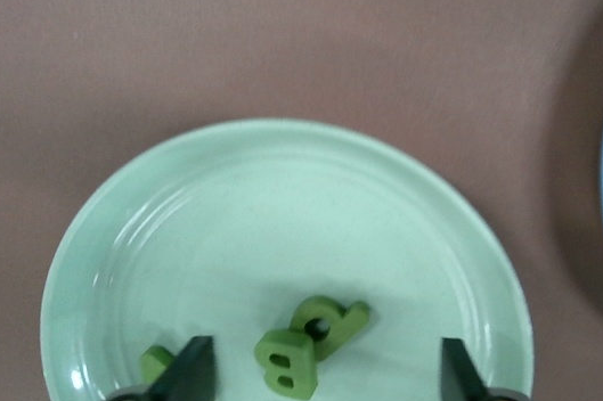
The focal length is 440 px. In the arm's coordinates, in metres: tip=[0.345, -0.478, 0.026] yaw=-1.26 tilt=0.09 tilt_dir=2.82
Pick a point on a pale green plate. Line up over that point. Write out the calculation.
Pale green plate: pixel (241, 219)
Going straight down, the gripper lands at: (333, 335)
Offset right in the picture ~ -0.038 m
Offset up in the picture ~ 0.050 m
Picture right, in the arm's axes = (cos(yaw), sin(yaw)) = (cos(-1.26), sin(-1.26)) = (0.306, -0.952)
Picture up, in the arm's axes = (-sin(yaw), cos(yaw)) = (0.952, 0.306)
Move = offset right * picture right + offset up * picture up = -0.038 * (0.306, -0.952) + 0.050 * (0.952, 0.306) = (0.036, 0.051) m
New position = tip + move = (0.345, -0.478) + (0.036, 0.051) = (0.381, -0.427) m
Distance to move = sqrt(0.036**2 + 0.051**2) = 0.062 m
Lined up before the move (within 0.02 m)? 0.062 >= 0.02, so no
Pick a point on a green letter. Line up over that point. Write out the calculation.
Green letter: pixel (284, 352)
Going straight down, the gripper lands at: (333, 335)
Offset right in the picture ~ -0.020 m
Offset up in the picture ~ -0.003 m
Picture right, in the arm's axes = (cos(yaw), sin(yaw)) = (cos(-1.26), sin(-1.26)) = (0.306, -0.952)
Picture up, in the arm's axes = (-sin(yaw), cos(yaw)) = (0.952, 0.306)
Move = offset right * picture right + offset up * picture up = -0.020 * (0.306, -0.952) + (-0.003) * (0.952, 0.306) = (-0.009, 0.018) m
New position = tip + move = (0.345, -0.478) + (-0.009, 0.018) = (0.336, -0.460) m
Distance to move = sqrt((-0.009)**2 + 0.018**2) = 0.02012 m
Lined up before the move (within 0.02 m)? 0.02012 >= 0.02, so no
